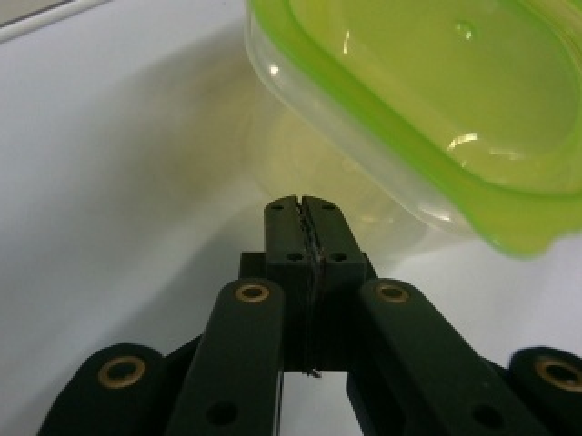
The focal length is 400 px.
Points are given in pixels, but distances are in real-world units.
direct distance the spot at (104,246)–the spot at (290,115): 7.6cm
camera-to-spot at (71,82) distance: 12.2cm
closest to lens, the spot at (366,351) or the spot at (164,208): The spot at (366,351)
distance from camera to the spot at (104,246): 10.3cm
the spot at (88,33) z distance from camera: 13.3cm
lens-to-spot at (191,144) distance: 12.7cm
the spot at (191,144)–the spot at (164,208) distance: 2.5cm
